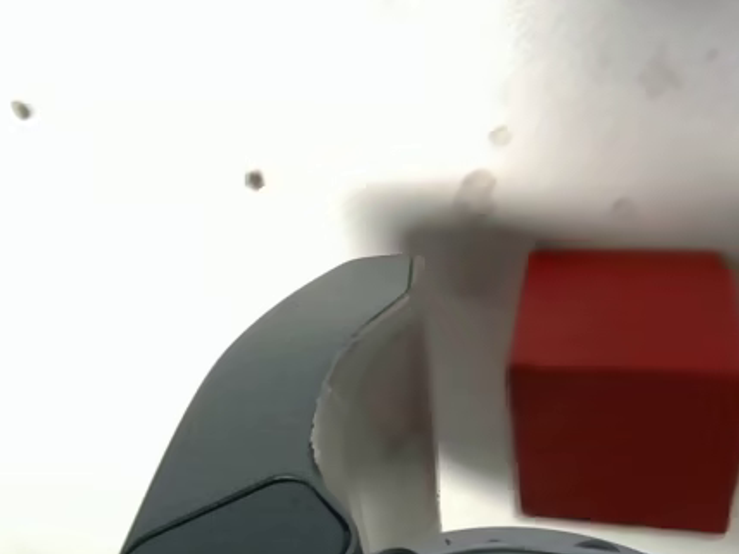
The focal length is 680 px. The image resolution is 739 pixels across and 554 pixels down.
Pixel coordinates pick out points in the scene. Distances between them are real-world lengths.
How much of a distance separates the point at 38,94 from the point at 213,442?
0.369ft

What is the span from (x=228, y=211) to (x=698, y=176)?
0.101 m

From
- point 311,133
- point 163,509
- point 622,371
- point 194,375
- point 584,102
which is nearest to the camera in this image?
point 163,509

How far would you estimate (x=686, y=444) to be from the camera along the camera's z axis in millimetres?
105

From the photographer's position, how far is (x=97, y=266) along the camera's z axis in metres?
0.183

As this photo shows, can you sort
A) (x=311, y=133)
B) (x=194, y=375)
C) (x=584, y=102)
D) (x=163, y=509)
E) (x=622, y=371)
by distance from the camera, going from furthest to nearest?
1. (x=194, y=375)
2. (x=311, y=133)
3. (x=584, y=102)
4. (x=622, y=371)
5. (x=163, y=509)

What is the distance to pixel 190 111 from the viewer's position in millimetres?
149

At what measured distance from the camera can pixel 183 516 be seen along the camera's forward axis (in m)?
0.072

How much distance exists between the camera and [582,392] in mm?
106

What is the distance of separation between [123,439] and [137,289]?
0.066 metres

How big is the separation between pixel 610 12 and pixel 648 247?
4.6 cm

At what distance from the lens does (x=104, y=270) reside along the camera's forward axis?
7.19 inches

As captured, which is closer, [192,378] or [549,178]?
[549,178]

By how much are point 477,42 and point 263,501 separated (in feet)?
0.293

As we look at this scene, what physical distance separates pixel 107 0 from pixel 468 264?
0.090 meters

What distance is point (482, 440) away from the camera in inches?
6.97

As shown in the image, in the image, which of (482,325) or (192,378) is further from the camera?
(192,378)

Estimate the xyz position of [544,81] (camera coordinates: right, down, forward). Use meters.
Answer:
(0.032, -0.035, 0.123)

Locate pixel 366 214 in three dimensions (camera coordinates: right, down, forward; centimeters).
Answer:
(0.0, -1.3, 15.0)

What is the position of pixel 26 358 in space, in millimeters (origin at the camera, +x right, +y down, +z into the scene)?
(-105, 25, 213)

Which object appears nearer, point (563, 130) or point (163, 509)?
point (163, 509)

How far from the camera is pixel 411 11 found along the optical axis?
0.407ft

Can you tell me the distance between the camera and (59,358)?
209 millimetres
